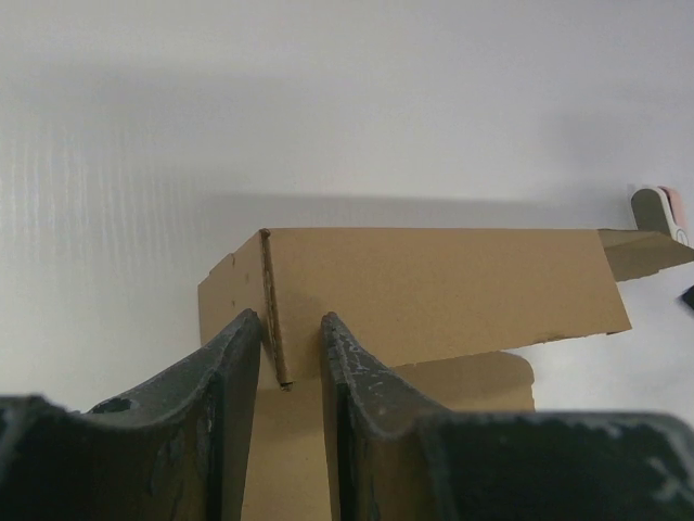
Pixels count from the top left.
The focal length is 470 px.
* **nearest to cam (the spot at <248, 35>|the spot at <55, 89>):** the spot at <55, 89>
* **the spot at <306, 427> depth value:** 239 millimeters
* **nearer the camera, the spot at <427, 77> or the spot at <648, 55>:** the spot at <427, 77>
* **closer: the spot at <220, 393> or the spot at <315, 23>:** the spot at <220, 393>
